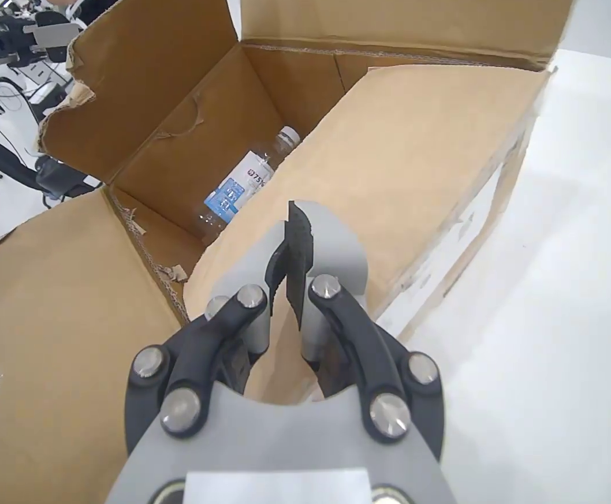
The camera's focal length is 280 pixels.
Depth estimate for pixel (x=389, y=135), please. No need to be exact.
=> 16cm.
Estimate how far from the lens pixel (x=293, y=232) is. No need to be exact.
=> 12cm.
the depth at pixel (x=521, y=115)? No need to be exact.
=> 13cm.
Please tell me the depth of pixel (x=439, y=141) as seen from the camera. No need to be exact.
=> 14cm.
